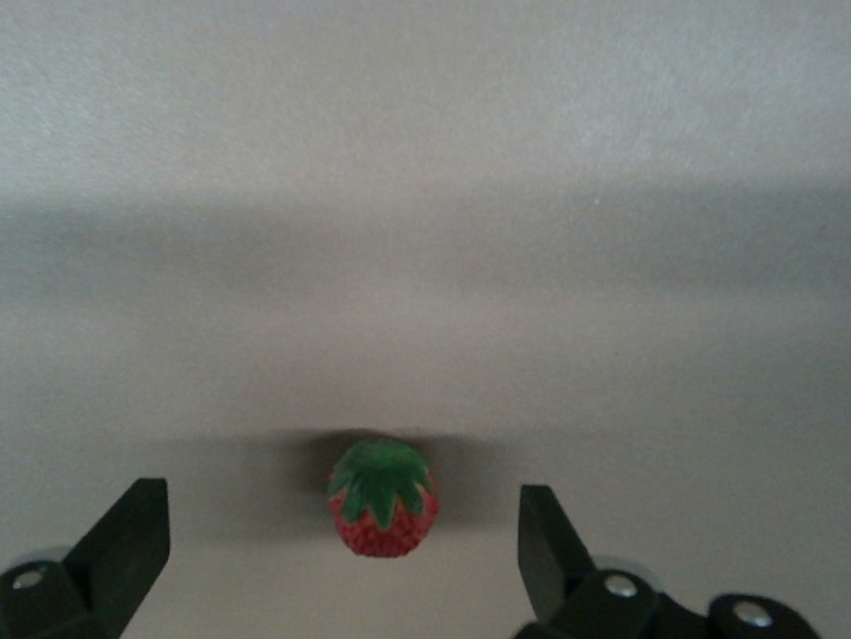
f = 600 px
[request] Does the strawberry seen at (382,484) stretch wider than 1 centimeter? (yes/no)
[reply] yes
